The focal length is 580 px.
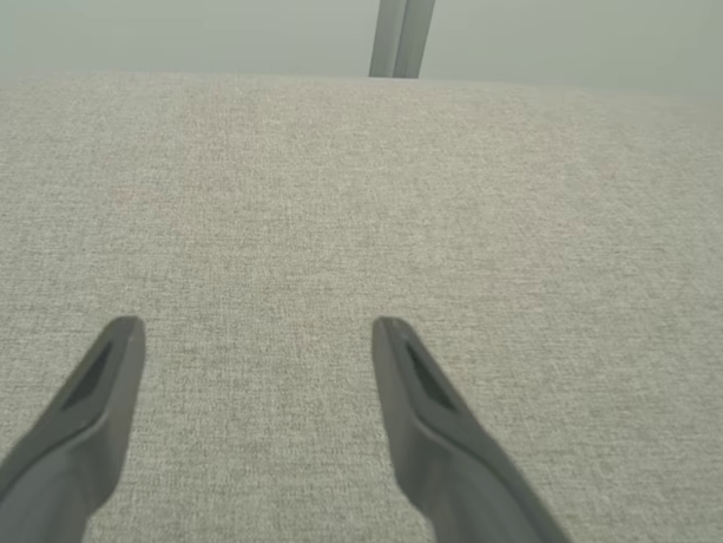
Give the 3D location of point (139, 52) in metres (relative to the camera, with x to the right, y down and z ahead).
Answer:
(-0.270, -0.272, 0.681)

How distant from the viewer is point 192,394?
0.596ft

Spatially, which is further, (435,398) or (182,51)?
(182,51)

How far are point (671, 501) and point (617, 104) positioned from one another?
319 mm

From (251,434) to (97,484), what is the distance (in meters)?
0.103

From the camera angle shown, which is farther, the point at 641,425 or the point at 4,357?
the point at 641,425

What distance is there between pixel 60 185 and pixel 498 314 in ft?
0.674

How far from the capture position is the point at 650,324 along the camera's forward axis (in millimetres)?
242

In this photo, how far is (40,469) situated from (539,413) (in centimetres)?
16.9

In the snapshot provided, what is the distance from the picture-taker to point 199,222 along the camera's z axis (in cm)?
25.0

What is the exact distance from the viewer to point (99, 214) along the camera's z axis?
244mm

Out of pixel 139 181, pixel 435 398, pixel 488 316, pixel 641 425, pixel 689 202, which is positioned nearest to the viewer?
pixel 435 398

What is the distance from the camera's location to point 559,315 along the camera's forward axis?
0.780 feet

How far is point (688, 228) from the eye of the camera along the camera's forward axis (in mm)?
299

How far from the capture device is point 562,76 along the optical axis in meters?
0.833

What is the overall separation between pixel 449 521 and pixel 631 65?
0.888m

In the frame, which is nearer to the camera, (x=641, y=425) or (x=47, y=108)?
(x=641, y=425)

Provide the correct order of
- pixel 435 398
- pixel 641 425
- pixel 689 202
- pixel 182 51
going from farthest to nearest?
1. pixel 182 51
2. pixel 689 202
3. pixel 641 425
4. pixel 435 398

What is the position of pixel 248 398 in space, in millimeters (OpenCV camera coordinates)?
(-37, 42, 185)

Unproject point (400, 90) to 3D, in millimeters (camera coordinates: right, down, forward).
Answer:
(25, -124, 413)

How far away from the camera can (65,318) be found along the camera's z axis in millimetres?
196

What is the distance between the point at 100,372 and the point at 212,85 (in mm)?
335

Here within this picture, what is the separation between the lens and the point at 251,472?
167 mm
